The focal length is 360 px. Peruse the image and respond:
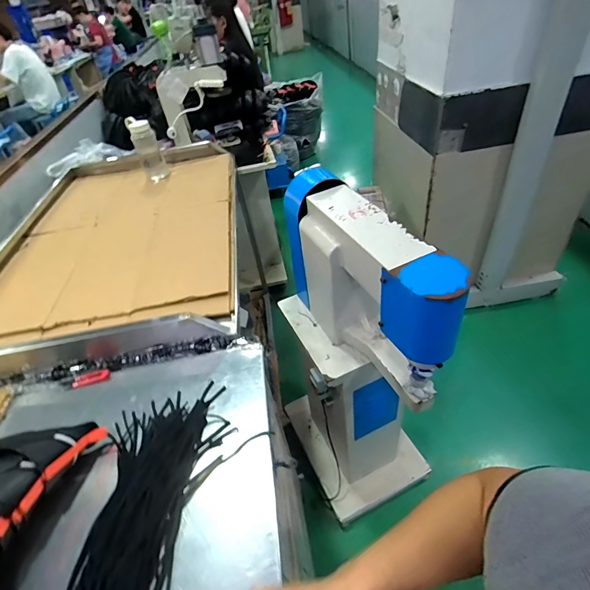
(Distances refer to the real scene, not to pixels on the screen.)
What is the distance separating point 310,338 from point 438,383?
743 mm

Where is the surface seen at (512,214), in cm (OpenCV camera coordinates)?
(76.1, -28.1, 126.3)

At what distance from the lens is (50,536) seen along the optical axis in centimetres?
49.2

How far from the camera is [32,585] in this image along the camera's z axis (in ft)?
1.502

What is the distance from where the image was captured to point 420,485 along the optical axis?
118.1cm

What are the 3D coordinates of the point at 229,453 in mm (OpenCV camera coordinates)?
(-101, 243, 553)

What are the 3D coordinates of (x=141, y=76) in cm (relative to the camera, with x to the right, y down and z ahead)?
(-87.4, -124.7, 205.7)

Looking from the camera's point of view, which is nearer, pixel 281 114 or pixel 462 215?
pixel 462 215

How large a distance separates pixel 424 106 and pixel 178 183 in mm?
852

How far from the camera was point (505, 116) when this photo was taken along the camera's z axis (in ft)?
3.567

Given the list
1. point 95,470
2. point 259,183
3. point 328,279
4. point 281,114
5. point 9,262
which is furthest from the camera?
point 281,114

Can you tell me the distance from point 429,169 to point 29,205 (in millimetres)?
1330

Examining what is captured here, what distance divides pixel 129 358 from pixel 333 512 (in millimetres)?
846

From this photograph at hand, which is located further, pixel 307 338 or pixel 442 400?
pixel 442 400

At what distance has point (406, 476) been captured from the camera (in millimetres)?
1185

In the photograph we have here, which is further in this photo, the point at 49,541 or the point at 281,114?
the point at 281,114

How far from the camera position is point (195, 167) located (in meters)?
1.277

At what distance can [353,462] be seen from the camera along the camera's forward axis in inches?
45.78

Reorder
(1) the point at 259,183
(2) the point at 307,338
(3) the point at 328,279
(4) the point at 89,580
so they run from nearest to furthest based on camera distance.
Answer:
(4) the point at 89,580 < (3) the point at 328,279 < (2) the point at 307,338 < (1) the point at 259,183

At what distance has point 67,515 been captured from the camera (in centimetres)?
51.3

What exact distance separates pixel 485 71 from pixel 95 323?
120.3 centimetres

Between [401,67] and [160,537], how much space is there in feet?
4.929

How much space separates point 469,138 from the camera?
119.5 cm
